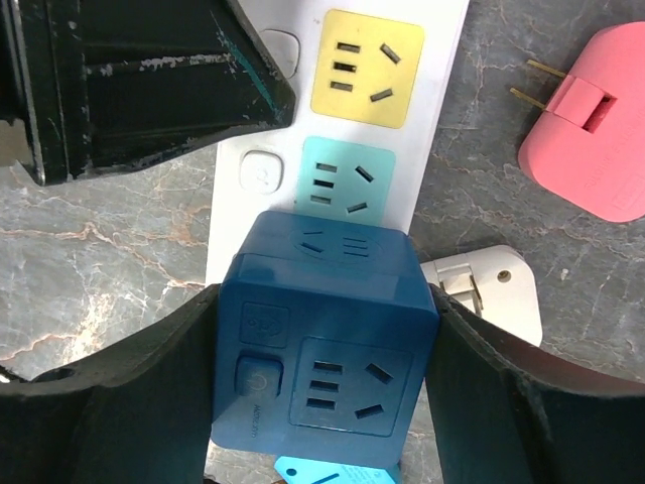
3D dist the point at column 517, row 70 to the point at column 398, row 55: 6 cm.
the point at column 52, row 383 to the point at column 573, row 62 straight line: 20 cm.
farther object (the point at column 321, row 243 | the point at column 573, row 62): The point at column 573, row 62.
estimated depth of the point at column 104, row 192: 21 cm.
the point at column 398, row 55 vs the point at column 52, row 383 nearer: The point at column 52, row 383.
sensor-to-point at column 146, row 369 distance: 8 cm.
